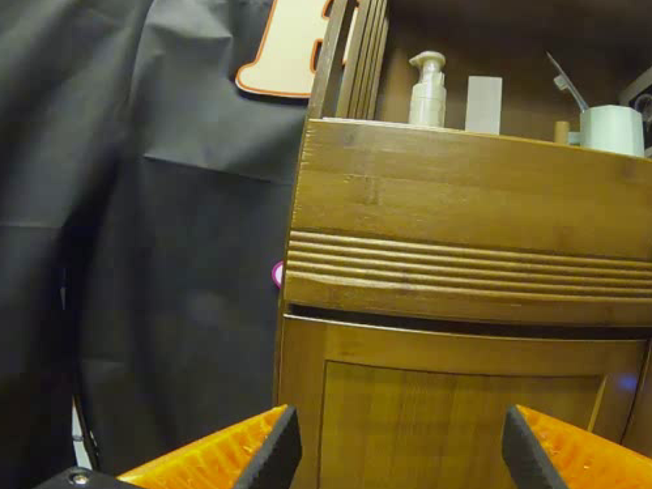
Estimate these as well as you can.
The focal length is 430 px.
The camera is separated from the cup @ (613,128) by 0.367 m.
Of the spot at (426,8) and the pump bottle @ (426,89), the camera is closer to the pump bottle @ (426,89).
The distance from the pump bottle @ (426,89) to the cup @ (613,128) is 0.235 m.
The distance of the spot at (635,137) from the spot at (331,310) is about 0.393 m.
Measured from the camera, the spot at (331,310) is 0.279 m away.
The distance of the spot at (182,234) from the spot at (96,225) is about 0.139 m.
